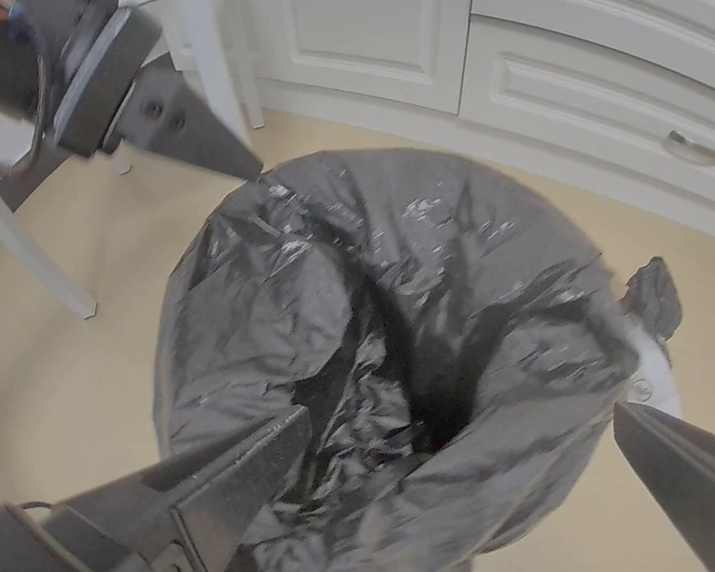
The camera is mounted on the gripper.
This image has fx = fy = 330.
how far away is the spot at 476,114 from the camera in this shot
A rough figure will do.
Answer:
I'd estimate 19 inches.
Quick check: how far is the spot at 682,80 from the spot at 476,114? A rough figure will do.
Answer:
I'd say 13 inches.
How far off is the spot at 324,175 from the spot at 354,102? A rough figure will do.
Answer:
Around 20 inches, point to point.
